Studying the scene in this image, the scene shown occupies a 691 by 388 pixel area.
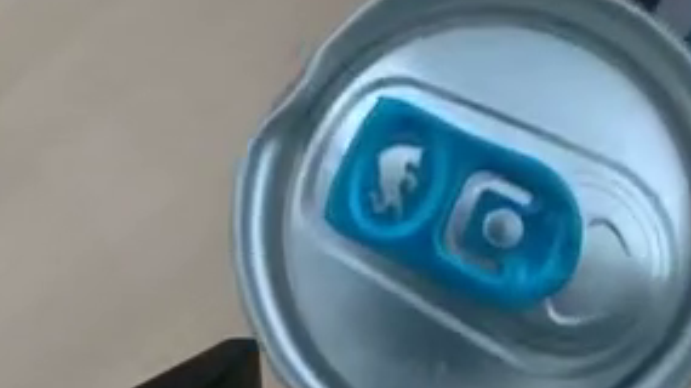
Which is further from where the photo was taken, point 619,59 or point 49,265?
point 49,265

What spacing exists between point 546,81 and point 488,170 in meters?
0.016

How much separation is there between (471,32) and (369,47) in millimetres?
14

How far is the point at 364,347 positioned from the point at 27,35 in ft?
0.513

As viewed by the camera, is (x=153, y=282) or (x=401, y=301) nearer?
(x=401, y=301)

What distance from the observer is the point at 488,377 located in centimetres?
9.8

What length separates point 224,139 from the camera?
0.213 metres

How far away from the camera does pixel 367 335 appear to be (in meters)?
0.100

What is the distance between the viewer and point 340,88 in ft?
0.346

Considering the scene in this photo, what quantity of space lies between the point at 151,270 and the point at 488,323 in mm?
130

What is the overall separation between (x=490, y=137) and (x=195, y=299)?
0.416 feet

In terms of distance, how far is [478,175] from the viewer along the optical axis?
0.327ft

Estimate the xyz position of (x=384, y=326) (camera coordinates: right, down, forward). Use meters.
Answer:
(0.005, 0.017, 0.100)

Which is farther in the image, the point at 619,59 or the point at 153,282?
the point at 153,282

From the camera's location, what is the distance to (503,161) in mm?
95

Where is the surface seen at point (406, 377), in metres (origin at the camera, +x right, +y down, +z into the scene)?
(0.008, 0.023, 0.099)

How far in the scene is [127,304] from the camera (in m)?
0.211

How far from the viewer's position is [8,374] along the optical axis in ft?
0.690

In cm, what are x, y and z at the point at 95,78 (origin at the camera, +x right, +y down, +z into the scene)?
(-6.3, -2.9, 21.6)

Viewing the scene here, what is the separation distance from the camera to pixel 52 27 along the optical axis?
217 mm
